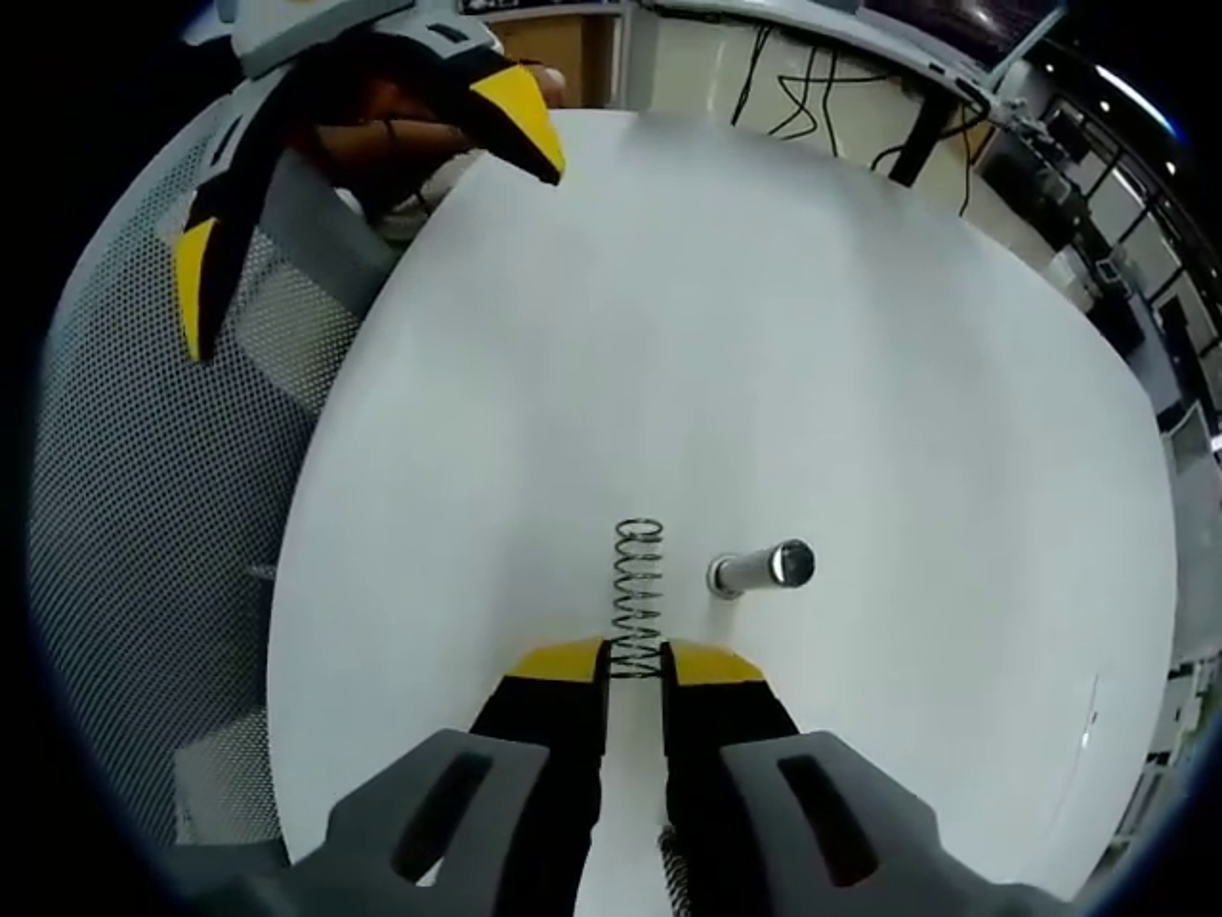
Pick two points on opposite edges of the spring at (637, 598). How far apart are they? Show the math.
True size ≈ 1.7 cm
Opposite edges: (613, 598), (659, 599)
Apparent size = √((659 - 613)² + (599 - 598)²) = 46 px
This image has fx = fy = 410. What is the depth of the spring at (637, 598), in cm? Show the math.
Depth = focal length · true size / apparent size = 410 · 1.7 / 46 = 15.2 cm
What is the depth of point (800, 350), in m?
0.179
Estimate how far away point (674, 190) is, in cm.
21.8
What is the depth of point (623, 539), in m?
0.147
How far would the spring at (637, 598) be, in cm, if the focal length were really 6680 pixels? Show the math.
Depth = focal length · true size / apparent size = 6680 · 1.7 / 46 = 246.9 cm
